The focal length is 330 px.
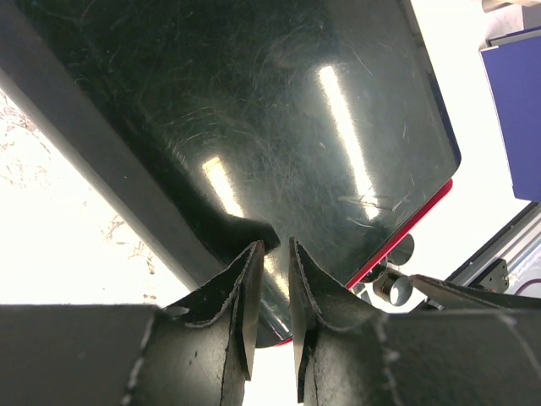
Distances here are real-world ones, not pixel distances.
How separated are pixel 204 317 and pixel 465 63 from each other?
53.9 cm

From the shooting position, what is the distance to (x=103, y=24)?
0.398 ft

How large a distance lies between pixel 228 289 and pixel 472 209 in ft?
1.840

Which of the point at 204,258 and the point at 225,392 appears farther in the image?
the point at 204,258

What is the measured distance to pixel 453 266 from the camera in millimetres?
544

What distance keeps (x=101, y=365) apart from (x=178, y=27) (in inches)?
5.33

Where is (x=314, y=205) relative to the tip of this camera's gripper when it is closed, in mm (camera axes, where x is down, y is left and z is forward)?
(-18, -22, 21)

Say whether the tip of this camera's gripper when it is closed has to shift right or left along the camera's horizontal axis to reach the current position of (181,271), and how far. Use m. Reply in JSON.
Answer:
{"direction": "left", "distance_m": 0.045}

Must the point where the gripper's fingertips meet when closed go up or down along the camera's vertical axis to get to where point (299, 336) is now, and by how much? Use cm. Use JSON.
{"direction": "down", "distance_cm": 2.7}

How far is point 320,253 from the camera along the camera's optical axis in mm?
172

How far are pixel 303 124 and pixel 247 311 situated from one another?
0.305 feet

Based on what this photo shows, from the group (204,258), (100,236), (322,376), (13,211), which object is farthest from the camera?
(100,236)

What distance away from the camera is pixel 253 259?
0.129m

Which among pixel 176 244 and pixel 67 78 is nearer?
pixel 67 78

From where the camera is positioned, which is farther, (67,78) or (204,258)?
(204,258)

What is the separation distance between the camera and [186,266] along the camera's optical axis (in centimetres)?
16.1

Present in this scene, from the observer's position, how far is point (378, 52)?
0.178 metres

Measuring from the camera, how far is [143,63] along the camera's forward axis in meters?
0.129

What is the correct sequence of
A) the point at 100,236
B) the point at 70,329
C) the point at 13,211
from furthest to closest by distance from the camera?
the point at 100,236, the point at 13,211, the point at 70,329

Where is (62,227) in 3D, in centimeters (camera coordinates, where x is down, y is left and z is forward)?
(1.9, 17.8, 27.4)

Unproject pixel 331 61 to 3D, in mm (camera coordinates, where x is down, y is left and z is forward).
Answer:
(-72, -28, 166)

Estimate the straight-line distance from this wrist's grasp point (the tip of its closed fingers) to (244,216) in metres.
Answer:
0.019

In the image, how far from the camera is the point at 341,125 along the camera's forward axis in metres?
0.173

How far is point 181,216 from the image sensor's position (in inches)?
5.88

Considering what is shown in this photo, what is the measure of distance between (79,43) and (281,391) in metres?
0.428

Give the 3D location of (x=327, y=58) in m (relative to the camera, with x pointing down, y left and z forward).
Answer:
(-0.073, -0.026, 0.165)

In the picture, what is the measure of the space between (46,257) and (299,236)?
0.229 m
